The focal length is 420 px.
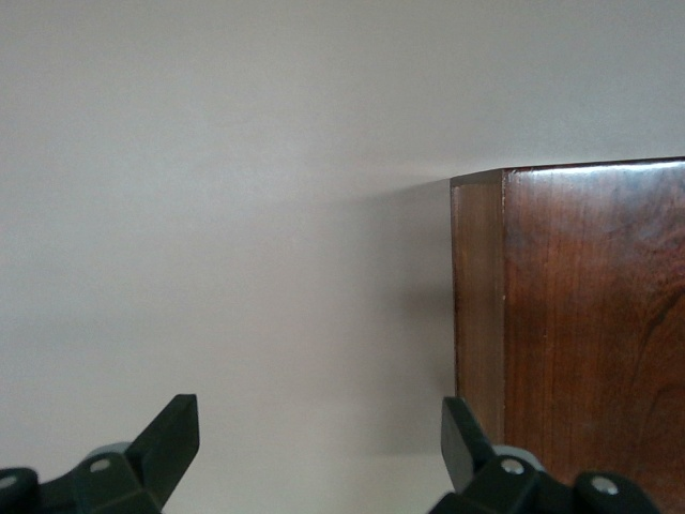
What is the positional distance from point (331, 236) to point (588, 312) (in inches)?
12.99

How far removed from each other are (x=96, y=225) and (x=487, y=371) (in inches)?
21.94

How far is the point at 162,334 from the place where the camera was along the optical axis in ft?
2.016

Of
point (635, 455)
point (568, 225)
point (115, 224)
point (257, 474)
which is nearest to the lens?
point (568, 225)

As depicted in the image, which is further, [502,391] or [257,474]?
[257,474]

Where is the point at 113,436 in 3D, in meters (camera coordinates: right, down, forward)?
(-0.362, 0.273, 0.642)

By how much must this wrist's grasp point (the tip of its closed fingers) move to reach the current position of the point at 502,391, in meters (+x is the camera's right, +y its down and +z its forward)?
(0.158, 0.060, 0.226)

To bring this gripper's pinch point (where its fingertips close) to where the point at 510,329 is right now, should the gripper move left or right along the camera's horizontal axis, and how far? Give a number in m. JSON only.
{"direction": "right", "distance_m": 0.159}

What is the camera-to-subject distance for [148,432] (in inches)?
4.78

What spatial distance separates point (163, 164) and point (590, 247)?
53.1cm

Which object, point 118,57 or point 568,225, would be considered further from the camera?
point 118,57

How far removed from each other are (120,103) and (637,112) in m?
0.696

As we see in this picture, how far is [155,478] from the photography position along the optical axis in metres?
0.119

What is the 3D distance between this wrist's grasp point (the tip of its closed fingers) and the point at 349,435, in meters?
0.506

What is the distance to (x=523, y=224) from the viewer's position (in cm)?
36.0

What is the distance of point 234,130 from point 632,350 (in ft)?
1.720

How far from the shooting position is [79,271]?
0.604m

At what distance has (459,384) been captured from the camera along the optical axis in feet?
1.925

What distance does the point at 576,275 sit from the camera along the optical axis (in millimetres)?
365

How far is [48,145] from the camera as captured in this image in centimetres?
57.8

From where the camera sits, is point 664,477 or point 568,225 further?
point 664,477

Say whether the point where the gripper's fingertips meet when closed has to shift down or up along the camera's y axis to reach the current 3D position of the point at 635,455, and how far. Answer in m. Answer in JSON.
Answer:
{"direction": "down", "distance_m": 0.121}

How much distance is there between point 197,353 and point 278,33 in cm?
46.4

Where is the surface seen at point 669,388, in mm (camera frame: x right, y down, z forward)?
(297, 116, 378)

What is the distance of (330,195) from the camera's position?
0.575m

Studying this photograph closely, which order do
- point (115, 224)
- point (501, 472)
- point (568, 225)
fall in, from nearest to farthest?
point (501, 472) < point (568, 225) < point (115, 224)

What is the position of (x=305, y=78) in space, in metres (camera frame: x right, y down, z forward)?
(-0.054, -0.244, 0.552)
